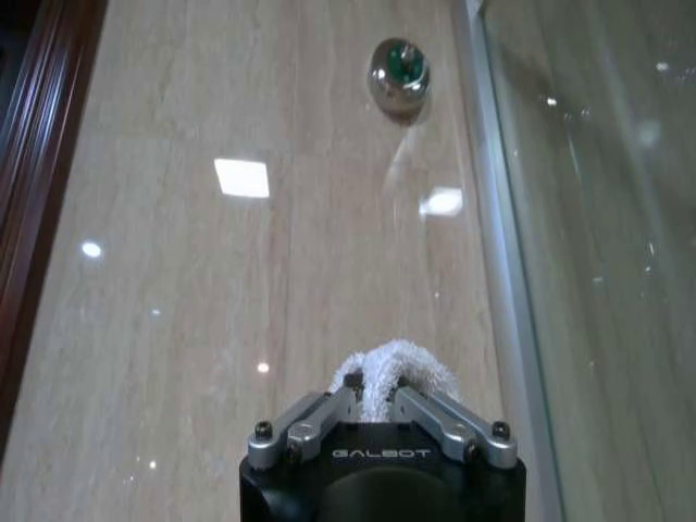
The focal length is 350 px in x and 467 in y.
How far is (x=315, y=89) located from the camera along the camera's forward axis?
0.471 meters

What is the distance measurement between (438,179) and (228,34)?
31.7 centimetres

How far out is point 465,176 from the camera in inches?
18.52

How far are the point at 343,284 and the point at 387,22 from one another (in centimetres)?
31.9

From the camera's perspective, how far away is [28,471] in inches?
12.29

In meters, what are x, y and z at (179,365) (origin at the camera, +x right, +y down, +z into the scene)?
(-0.173, 0.073, 0.354)

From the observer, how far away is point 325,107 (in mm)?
465

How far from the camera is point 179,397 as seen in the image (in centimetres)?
34.6

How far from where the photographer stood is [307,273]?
1.315 ft

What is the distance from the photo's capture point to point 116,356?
0.347 m

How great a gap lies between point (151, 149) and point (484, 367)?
430 mm

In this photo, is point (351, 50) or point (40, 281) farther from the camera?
point (351, 50)

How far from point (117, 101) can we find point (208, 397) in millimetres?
290

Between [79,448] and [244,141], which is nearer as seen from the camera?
[79,448]

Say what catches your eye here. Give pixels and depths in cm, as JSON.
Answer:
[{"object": "metal hook", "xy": [399, 74], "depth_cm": 47.7}, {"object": "towel", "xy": [392, 360], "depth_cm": 19.3}]

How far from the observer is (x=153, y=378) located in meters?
0.347

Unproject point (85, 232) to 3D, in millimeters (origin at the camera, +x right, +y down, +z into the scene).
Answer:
(-285, -29, 374)
